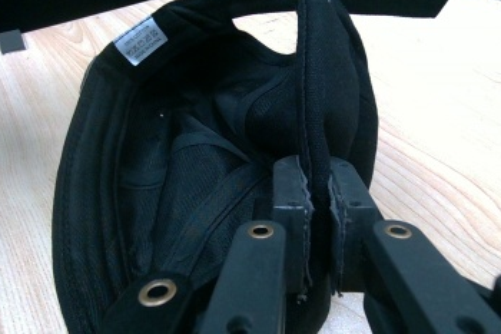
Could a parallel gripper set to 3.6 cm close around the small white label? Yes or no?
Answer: Yes
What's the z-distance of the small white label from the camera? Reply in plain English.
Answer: The camera sees the small white label at a depth of 19.6 cm.
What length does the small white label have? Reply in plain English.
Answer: The object referred to as the small white label is roughly 2.8 cm long.
